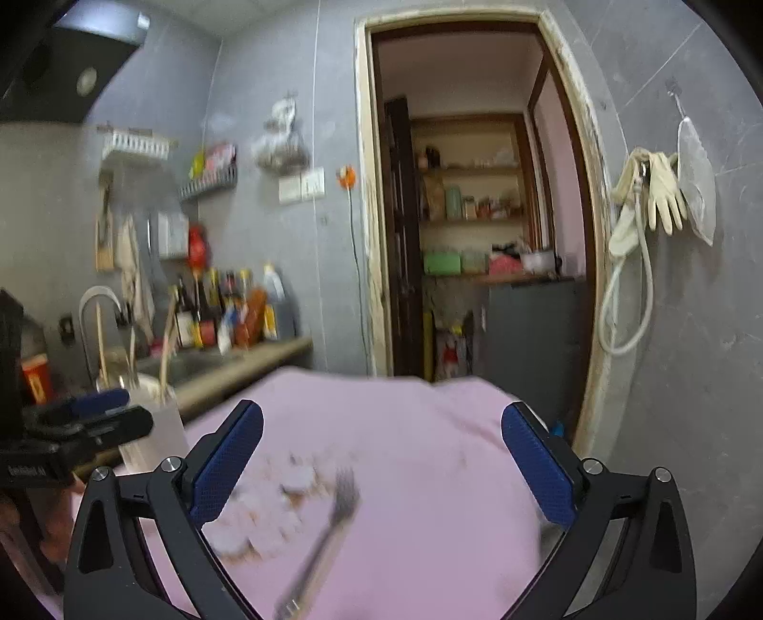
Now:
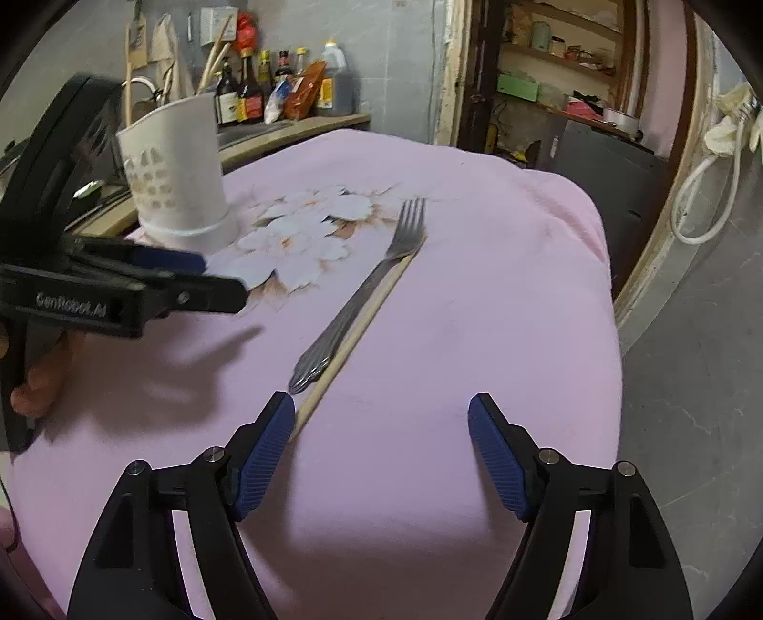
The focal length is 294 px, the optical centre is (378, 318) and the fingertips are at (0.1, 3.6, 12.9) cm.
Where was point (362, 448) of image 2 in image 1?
out of view
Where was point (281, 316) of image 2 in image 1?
[260, 574]
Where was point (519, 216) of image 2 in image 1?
[441, 446]
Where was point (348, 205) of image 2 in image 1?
[296, 475]
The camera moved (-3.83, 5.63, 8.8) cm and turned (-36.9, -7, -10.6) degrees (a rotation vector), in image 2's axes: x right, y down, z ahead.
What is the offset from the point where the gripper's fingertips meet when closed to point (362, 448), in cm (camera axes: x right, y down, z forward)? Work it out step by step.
Match in image 1: out of view, so can't triangulate
Estimated depth ≈ 11.6 cm
Right of the camera ≈ -0.7 cm
Down from the camera ≈ 5.5 cm
From the fingertips = (right, down, depth) - fingertips = (-0.7, 5.5, 11.6) - (0.1, 3.6, 12.9) = (-0.8, 1.9, -1.3) cm
Would closing now pinch that exact spot? maybe
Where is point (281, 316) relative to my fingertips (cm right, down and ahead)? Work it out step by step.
Match in image 1: (260, 574)
Lens distortion: too large to triangulate
Estimated depth ≈ 16.7 cm
Right of the camera ≈ -5.8 cm
Down from the camera ≈ -0.1 cm
From the fingertips = (right, down, depth) - fingertips = (-5.8, -0.1, 16.7) - (0.1, 3.6, 12.9) = (-5.9, -3.7, 3.8) cm
Would closing now pinch that exact spot? no
